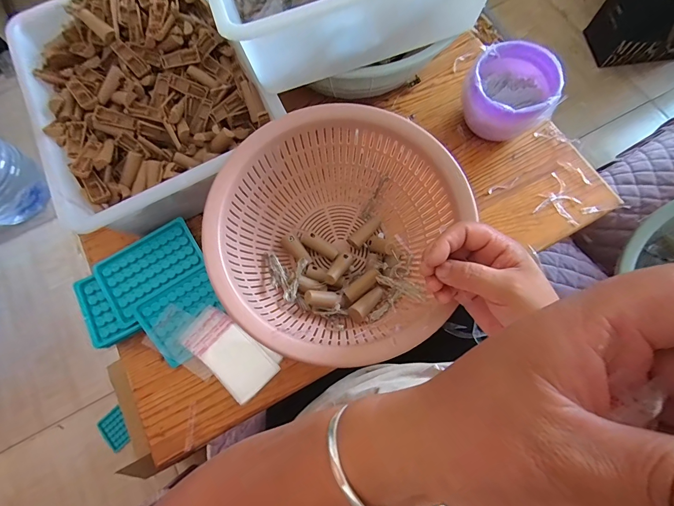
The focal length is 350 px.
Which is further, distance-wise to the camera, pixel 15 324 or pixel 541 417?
pixel 15 324

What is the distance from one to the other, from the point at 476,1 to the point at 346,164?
0.775 feet

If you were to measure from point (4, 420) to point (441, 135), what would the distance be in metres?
1.281

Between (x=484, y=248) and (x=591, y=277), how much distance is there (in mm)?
390

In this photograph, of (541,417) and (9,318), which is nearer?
(541,417)

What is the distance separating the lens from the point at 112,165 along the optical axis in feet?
1.439

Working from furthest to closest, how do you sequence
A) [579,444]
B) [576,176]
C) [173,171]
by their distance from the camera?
[576,176] > [173,171] > [579,444]

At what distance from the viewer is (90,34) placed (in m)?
0.456

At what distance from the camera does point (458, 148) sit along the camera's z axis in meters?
0.510

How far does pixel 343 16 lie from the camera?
35.3cm

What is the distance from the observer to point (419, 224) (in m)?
0.447

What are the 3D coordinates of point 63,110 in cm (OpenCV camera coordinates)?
(-34.9, -18.2, 44.1)

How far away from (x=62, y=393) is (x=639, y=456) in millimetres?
1240

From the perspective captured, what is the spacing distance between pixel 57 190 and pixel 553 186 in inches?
24.62

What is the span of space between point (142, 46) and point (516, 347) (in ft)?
1.823

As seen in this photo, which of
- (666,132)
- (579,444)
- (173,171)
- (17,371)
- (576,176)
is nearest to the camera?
(579,444)

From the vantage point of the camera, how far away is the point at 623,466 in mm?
90

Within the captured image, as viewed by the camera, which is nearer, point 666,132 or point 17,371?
point 666,132

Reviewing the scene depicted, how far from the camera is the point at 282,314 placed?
408mm

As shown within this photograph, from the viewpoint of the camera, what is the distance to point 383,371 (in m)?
0.448

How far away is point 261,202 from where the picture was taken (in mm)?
447

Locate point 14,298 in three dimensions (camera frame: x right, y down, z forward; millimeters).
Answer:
(-939, 131, 1006)

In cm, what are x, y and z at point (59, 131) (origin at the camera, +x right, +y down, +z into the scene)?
(-34.2, -14.9, 42.6)
